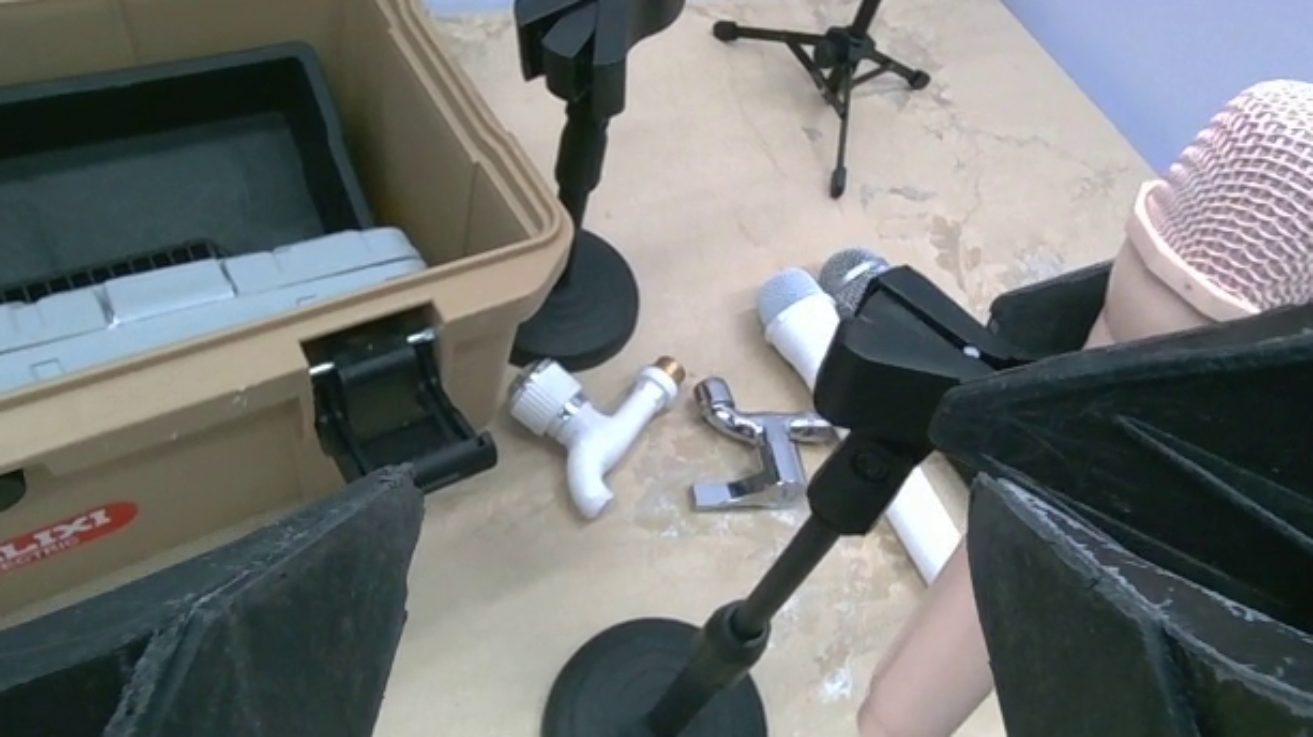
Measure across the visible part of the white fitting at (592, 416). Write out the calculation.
Physical size ≈ 7.1 cm
Endpoints: (523, 373), (632, 441)
Size in pixels = sqrt((632 - 523)^2 + (441 - 373)^2) = 128 px
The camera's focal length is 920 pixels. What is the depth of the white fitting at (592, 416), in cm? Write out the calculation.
Distance = focal length * physical size / size in pixels = 920 * 7.1 / 128 = 51.0 cm
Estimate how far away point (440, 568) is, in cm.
46.6
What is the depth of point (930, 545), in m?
0.533
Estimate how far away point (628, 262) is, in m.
0.618
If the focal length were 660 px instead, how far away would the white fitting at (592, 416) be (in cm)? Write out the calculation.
Distance = focal length * physical size / size in pixels = 660 * 7.1 / 128 = 36.6 cm
